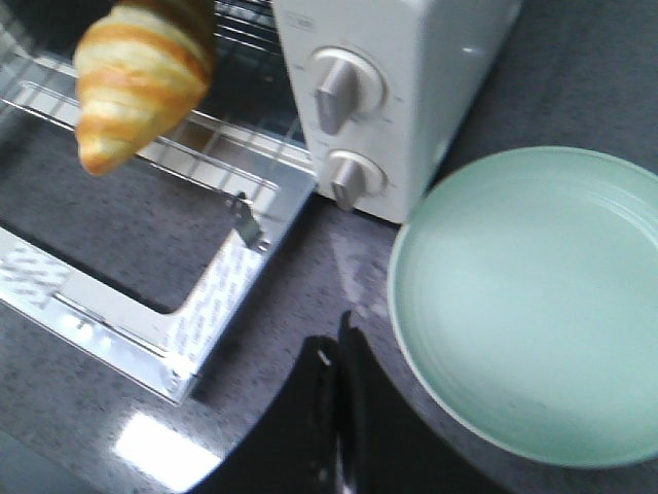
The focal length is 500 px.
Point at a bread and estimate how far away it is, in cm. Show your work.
Location: (145, 59)
Edges: (76, 88), (208, 84)
Apparent size = √((208 - 76)² + (88 - 84)²) = 132 px
Physical size ≈ 7.7 cm
Depth = focal length × physical size / apparent size = 500 × 7.7 / 132 = 29.2 cm
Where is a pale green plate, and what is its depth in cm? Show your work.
Location: (524, 273)
Edges: (523, 149), (523, 455)
Apparent size = 455 - 149 = 306 px
Physical size ≈ 18.5 cm
Depth = focal length × physical size / apparent size = 500 × 18.5 / 306 = 30.2 cm
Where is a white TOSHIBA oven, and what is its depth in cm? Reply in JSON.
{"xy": [339, 98], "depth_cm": 20.7}
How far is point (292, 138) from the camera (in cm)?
34.2
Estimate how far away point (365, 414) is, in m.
0.080
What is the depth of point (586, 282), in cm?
31.9
